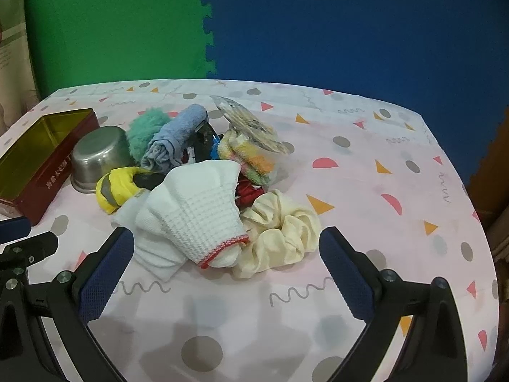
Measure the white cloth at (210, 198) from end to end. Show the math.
True size ≈ 8.7 cm
Opposite edges: (179, 250), (233, 161)
Size in pixels = √((233 − 179)² + (250 − 161)²) = 104 px
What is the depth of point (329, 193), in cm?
24.4
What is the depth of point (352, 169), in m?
0.27
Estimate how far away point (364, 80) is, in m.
0.42
